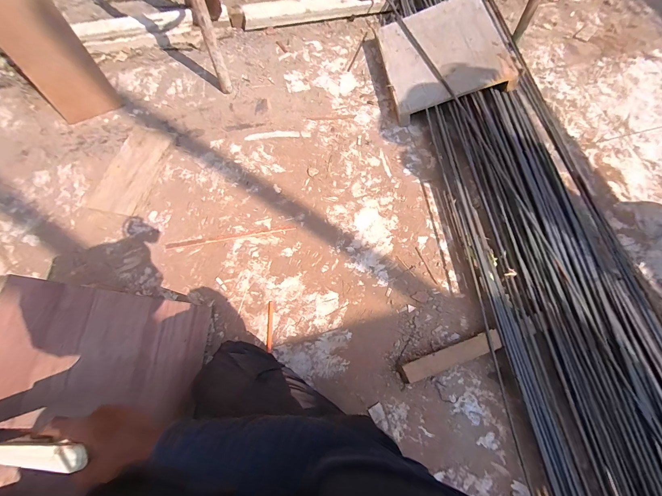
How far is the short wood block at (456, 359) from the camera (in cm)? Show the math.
Endpoints: (402, 376), (499, 337)
Real size ≈ 28.9 cm
Size in pixels = √((499 - 402)² + (376 - 337)²) = 105 px
Focal length ≈ 290 px
Depth = focal length · real size / size in pixels = 290 · 28.9 / 105 = 79.8 cm
